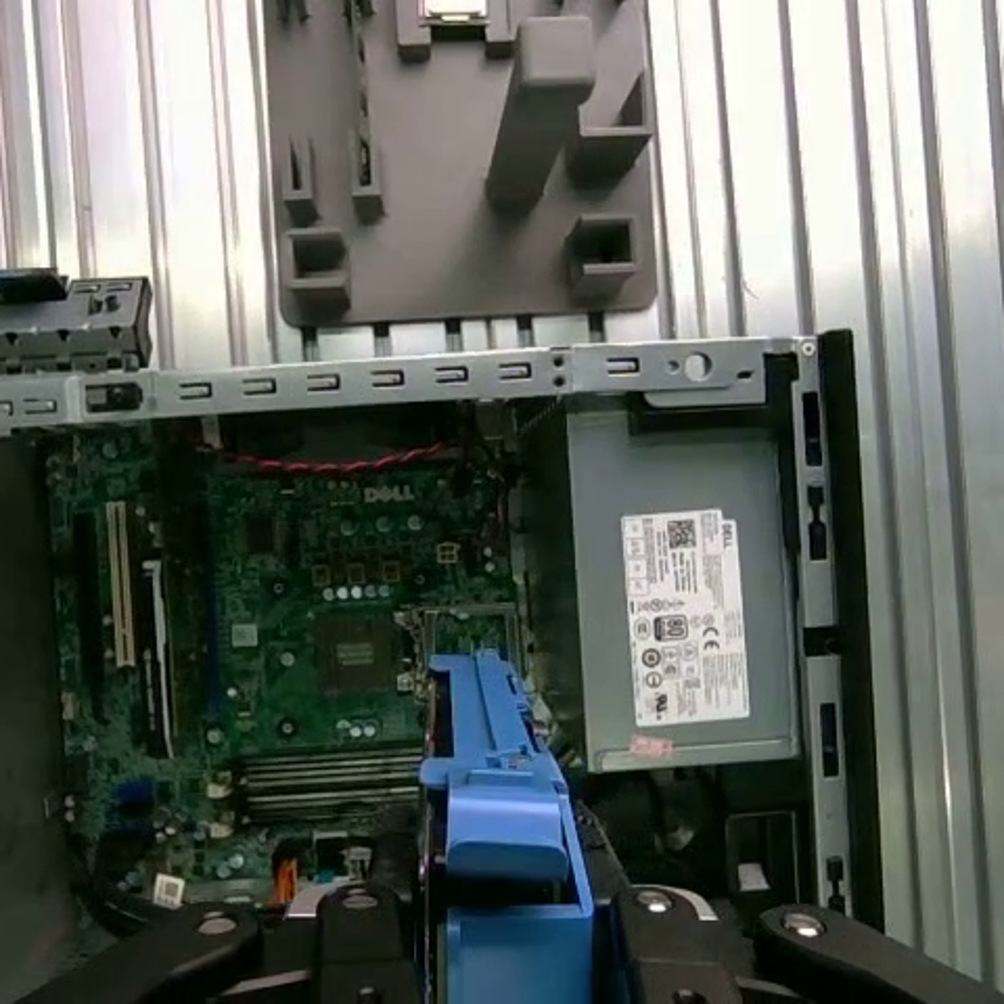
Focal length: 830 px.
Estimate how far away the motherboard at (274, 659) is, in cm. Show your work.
Physical span ≈ 24.2 cm
Endpoints: (60, 671), (519, 647)
Span in the image = √((519 − 60)² + (671 − 647)²) = 460 px
Depth = focal length × physical span ÷ span in the image = 830 × 24.2 ÷ 460 = 43.7 cm
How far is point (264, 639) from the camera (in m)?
0.438
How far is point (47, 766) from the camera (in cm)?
42.1
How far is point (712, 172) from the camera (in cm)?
46.1
